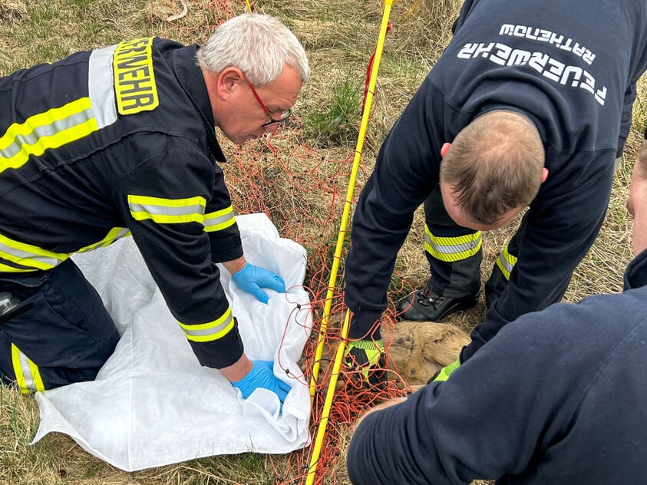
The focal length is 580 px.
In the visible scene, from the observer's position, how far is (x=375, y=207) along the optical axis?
7.17ft

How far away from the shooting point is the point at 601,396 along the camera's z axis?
3.60 ft

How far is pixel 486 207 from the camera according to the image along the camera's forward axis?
5.66ft

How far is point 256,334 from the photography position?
291cm

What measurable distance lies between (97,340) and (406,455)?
6.12 feet

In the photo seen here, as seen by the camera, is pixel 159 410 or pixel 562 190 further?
pixel 159 410

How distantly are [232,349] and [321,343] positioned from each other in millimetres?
458

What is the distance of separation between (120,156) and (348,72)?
9.47 feet

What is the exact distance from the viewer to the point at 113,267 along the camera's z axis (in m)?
3.10

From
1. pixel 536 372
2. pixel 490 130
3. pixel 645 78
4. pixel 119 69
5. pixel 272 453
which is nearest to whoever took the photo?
pixel 536 372

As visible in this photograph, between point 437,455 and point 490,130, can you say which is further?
point 490,130

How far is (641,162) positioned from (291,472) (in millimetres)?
1799

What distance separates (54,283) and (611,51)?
2.36 meters

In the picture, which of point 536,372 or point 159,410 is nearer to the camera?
point 536,372

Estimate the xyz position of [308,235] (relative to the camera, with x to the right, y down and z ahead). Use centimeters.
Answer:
(-9, -4, 347)

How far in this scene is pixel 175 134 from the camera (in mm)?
1968

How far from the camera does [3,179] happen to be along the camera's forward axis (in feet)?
6.86

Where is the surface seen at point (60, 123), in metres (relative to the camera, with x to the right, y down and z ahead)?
(-0.92, -0.42, 2.01)

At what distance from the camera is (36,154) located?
2.05 meters

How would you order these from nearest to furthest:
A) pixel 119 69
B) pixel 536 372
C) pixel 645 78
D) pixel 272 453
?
pixel 536 372 → pixel 119 69 → pixel 272 453 → pixel 645 78

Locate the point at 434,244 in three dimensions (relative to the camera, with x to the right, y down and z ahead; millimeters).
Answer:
(573, 10, 3024)

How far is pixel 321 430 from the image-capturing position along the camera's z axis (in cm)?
238

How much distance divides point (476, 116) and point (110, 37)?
12.8 feet
